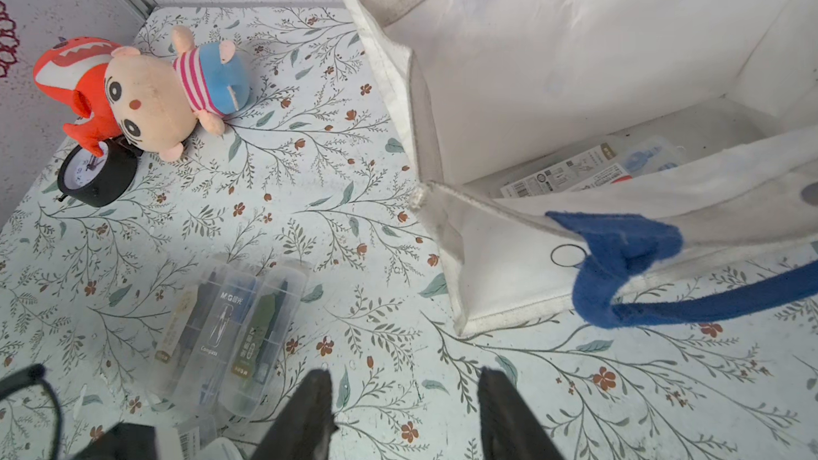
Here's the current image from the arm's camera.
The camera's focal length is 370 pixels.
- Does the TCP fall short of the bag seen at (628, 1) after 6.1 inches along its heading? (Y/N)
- Y
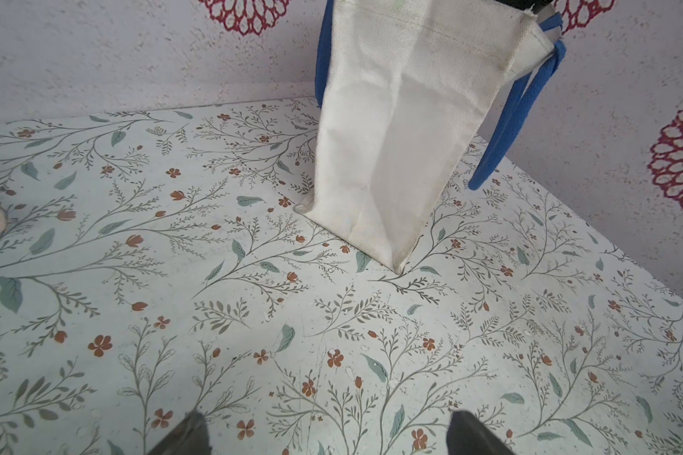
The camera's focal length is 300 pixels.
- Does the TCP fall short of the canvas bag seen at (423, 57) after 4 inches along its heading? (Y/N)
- Y
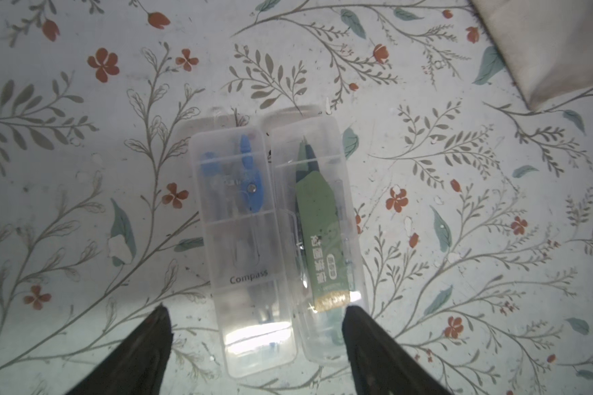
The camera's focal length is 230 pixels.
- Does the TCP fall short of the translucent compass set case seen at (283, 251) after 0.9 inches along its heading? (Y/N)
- Y
